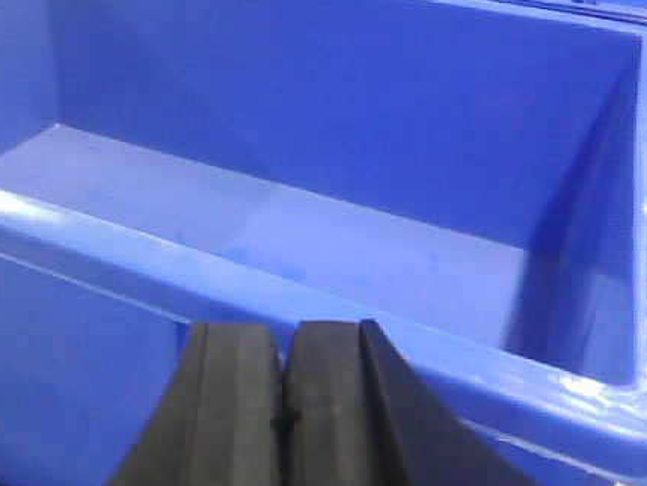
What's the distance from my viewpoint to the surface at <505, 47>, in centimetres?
The depth is 48.2cm.
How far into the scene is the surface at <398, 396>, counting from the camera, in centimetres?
Close to 9.6cm.
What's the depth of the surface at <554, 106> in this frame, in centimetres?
The camera is 48.9cm from the surface at <554, 106>.
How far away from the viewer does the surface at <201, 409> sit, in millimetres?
92mm.
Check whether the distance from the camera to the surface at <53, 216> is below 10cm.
No.
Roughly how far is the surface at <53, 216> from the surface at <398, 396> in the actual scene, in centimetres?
16.8cm or so.
